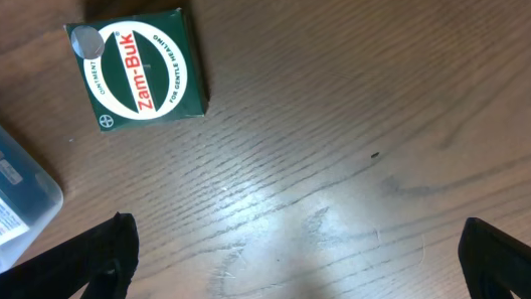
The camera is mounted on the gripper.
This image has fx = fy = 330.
Which half of the photo, left or right, would you crop off to keep the small box at pixel (141, 73)?

right

Using clock directions with 12 straight ahead, is the container at pixel (20, 192) nearer 9 o'clock or 3 o'clock for someone behind the camera facing the same way?

9 o'clock

